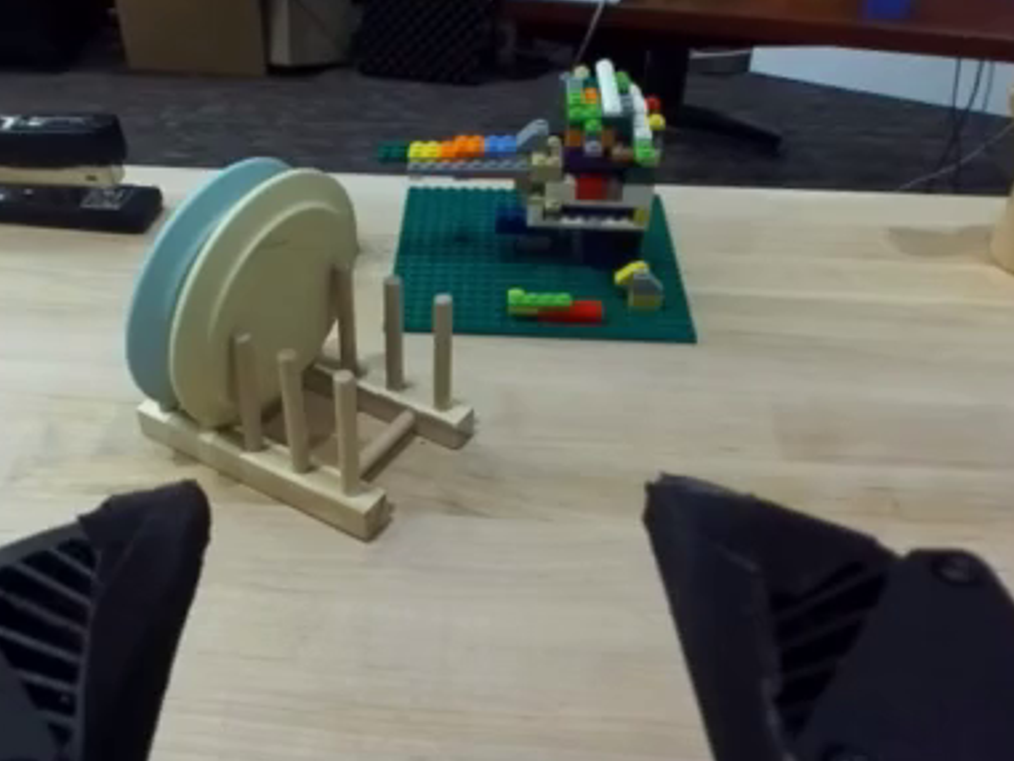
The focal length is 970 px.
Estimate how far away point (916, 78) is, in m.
2.834
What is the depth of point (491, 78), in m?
3.151
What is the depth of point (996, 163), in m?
2.517
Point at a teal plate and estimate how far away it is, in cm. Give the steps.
Location: (187, 230)
Endpoints: (137, 384), (239, 162)
Apparent size = sqrt((239 - 137)^2 + (384 - 162)^2) = 244 px
Actual size ≈ 9.7 cm
Distance = focal length * actual size / apparent size = 970 * 9.7 / 244 = 38.6 cm
